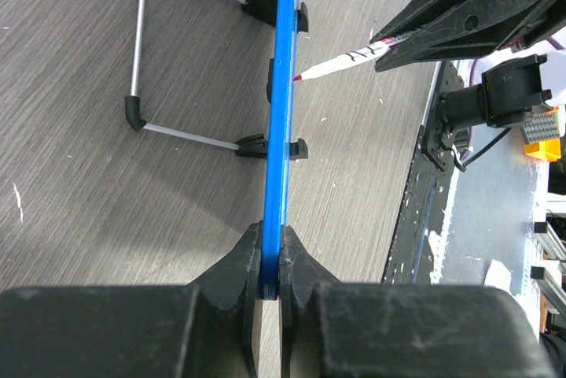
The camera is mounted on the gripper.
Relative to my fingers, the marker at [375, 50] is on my right.
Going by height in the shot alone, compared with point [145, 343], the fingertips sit higher.
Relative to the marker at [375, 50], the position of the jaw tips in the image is lower.
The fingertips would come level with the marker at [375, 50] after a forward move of 0.15 m.
